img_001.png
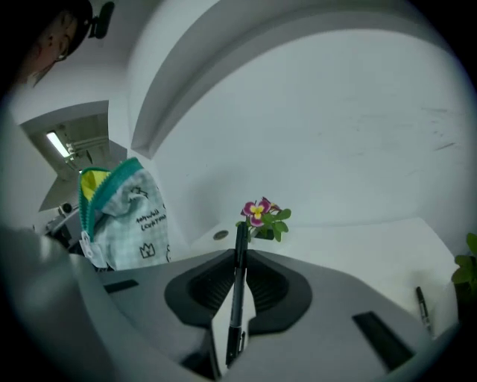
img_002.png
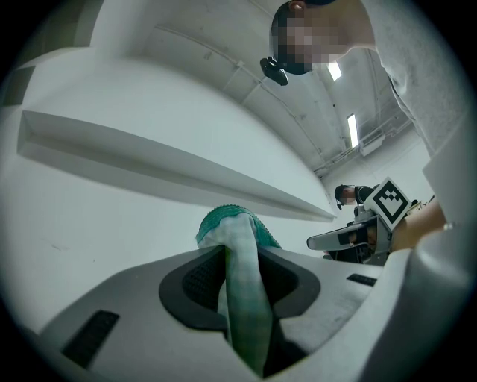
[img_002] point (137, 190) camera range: 0.379 m
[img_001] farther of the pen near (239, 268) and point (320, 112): point (320, 112)
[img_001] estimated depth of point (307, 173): 0.286 m
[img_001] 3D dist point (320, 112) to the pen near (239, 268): 0.366 m
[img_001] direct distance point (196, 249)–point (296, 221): 0.380 m
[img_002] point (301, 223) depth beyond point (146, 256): 0.928 m
